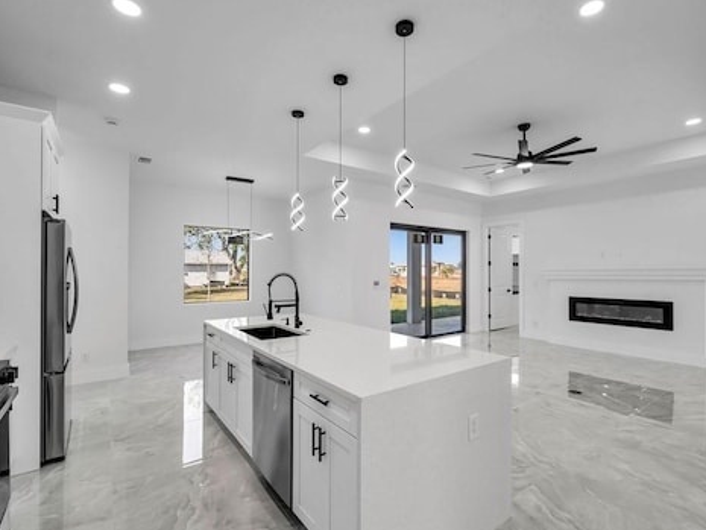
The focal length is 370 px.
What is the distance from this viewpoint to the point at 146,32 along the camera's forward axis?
8.42ft

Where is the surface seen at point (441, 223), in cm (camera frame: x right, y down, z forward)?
(181, -83, 749)

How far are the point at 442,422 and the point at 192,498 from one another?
1.70 metres

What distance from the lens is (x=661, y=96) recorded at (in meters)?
3.68

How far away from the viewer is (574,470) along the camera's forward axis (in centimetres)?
251

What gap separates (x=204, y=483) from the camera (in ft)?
8.23

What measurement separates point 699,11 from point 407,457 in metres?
3.35

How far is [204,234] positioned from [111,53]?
15.8 feet

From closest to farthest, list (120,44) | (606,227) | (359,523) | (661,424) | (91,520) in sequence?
(359,523)
(91,520)
(120,44)
(661,424)
(606,227)

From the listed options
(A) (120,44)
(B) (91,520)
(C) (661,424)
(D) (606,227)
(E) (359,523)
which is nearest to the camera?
(E) (359,523)

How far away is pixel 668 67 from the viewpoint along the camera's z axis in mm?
3128

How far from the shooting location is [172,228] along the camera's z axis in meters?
7.05

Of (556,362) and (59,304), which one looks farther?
(556,362)

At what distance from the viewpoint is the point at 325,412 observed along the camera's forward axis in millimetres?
1710

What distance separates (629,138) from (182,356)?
7.31 meters

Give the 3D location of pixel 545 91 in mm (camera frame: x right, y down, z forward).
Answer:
(1908, -1702, 3604)

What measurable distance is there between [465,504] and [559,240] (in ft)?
20.6

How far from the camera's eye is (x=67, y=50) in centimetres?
279

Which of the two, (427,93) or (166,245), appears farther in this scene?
(166,245)

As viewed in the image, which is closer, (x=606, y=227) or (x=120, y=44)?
(x=120, y=44)

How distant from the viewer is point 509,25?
7.68ft

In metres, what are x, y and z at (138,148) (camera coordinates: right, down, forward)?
(-2.68, -1.48, 4.88)

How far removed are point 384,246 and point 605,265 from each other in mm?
3788
